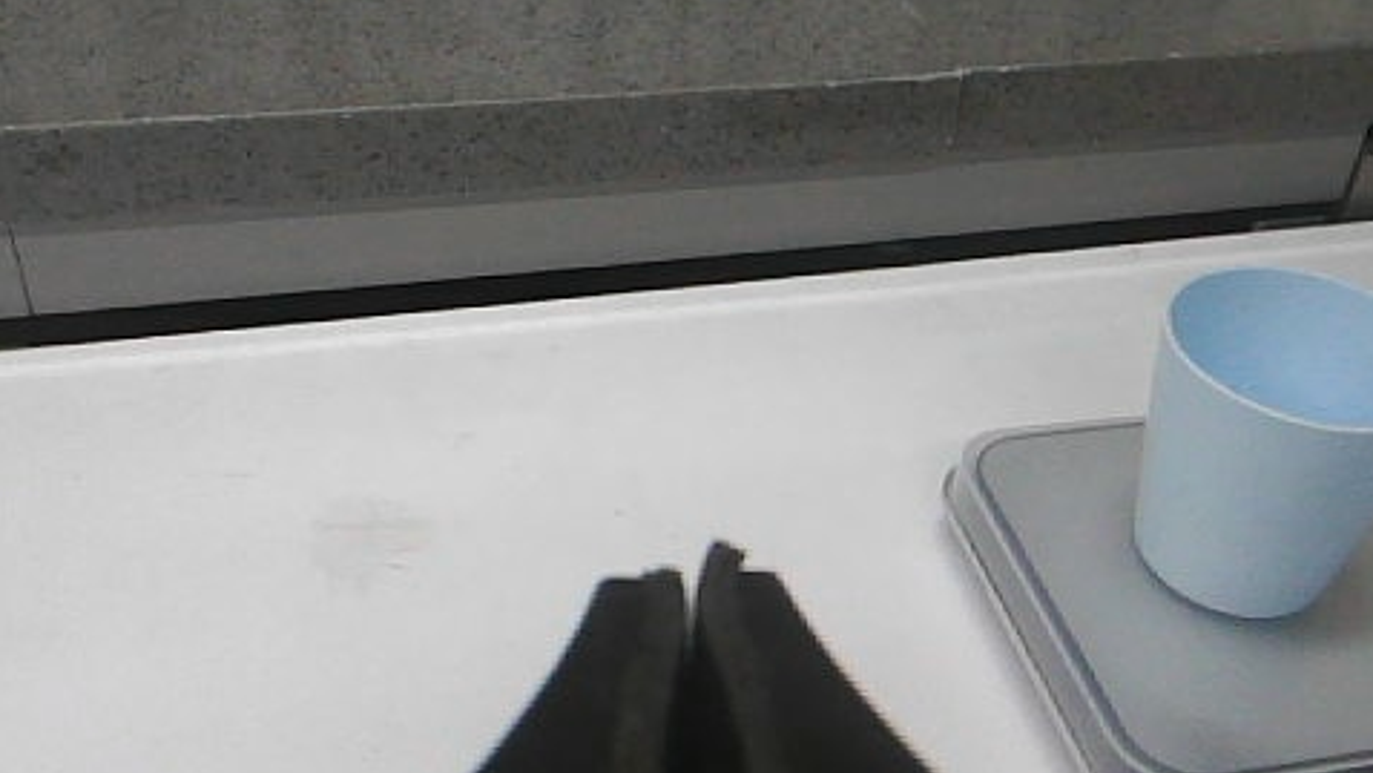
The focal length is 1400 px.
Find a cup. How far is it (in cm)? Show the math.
Location: (1299, 389)
Edges: (1187, 597), (1343, 283)
Apparent size = sqrt((1343 - 1187)**2 + (597 - 283)**2) = 351 px
True size ~ 10.1 cm
Distance from the camera = focal length * true size / apparent size = 1400 * 10.1 / 351 = 40.3 cm
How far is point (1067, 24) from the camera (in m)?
0.616
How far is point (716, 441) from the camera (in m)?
0.532
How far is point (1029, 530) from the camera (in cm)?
45.0
